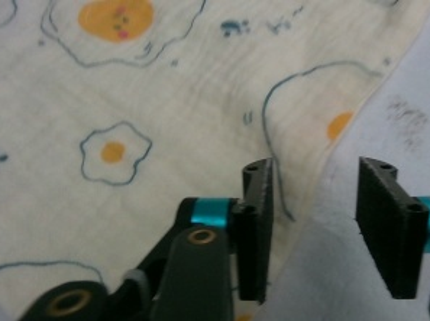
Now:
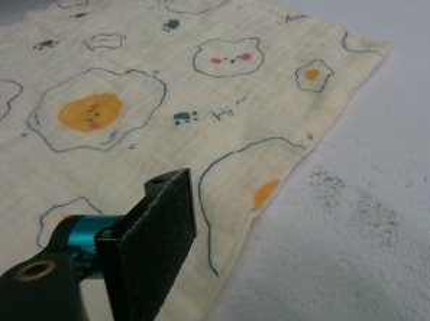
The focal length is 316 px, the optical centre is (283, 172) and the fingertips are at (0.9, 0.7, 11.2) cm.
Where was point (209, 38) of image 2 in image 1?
out of view
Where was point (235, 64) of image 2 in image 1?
out of view
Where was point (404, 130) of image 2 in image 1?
out of view
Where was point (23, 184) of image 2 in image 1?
[53, 103]
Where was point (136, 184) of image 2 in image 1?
[186, 109]
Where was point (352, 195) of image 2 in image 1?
out of view
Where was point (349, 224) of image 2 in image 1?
out of view
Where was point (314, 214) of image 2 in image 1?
[395, 153]
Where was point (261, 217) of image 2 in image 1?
[334, 153]
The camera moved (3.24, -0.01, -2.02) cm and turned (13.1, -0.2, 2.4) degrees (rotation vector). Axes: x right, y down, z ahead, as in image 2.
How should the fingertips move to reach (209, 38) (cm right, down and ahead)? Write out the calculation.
Same point in image 1: out of view, so can't triangulate
Depth: about 24.8 cm
Right of the camera: about -5.9 cm
Down from the camera: about -10.7 cm
Offset = (right, down, depth) - fingertips = (-5.9, -10.7, 24.8) - (0.9, 0.7, 11.2) = (-6.8, -11.4, 13.6) cm
Between the fingers? no
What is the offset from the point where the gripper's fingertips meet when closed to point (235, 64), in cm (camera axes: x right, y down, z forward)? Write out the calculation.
Same point in image 1: out of view, so can't triangulate
Depth: about 22.5 cm
Right of the camera = (x - centre x) * depth / focal length = (235 - 283) * 22.5 / 316 = -3.4 cm
Down from the camera = (y - centre y) * depth / focal length = (64 - 172) * 22.5 / 316 = -7.7 cm
Offset = (right, down, depth) - fingertips = (-3.4, -7.7, 22.5) - (0.9, 0.7, 11.2) = (-4.3, -8.4, 11.3) cm
Between the fingers? no
